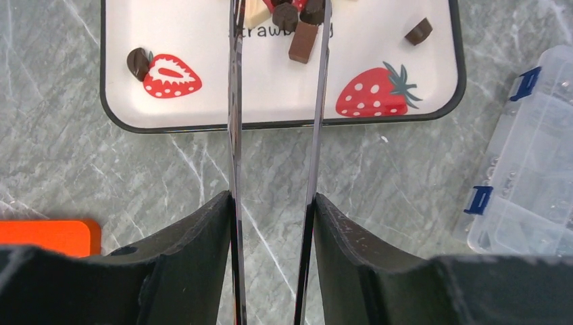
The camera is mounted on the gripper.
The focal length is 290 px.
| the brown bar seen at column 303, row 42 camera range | 28.3 cm |
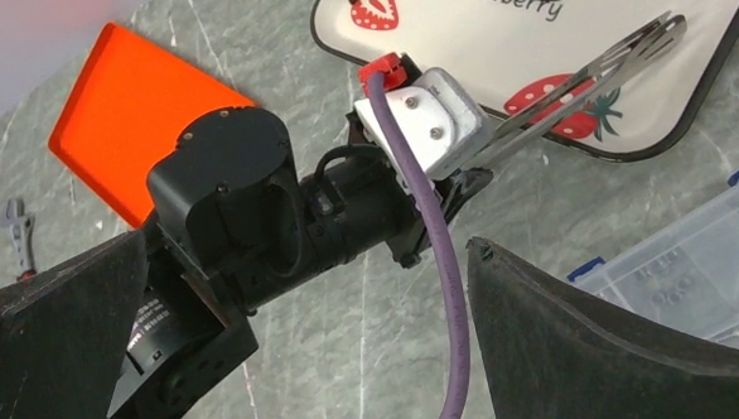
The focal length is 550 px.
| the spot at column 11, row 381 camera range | 8.4 cm |
